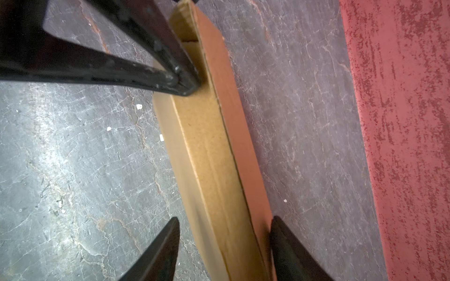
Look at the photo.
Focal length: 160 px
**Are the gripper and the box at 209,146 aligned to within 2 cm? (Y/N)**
N

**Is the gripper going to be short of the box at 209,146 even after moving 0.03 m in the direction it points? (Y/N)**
N

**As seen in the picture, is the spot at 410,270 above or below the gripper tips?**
below

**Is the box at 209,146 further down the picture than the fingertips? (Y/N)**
N

